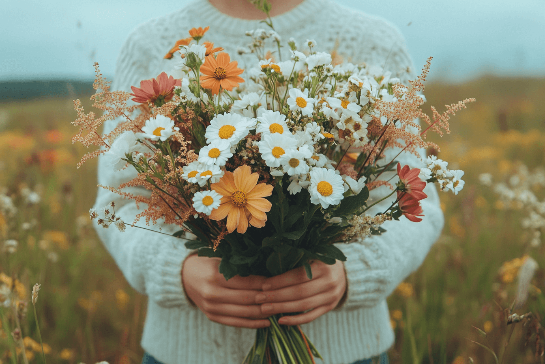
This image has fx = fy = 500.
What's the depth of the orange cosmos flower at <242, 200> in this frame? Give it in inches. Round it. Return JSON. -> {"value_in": 22}
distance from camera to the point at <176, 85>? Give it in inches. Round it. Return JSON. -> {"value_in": 24}
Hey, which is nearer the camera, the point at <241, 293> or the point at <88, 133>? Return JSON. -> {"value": "point at <88, 133>"}
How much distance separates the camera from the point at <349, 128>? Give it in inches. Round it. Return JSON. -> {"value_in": 23}
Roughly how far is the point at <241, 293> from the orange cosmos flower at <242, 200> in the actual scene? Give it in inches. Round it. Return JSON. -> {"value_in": 9}
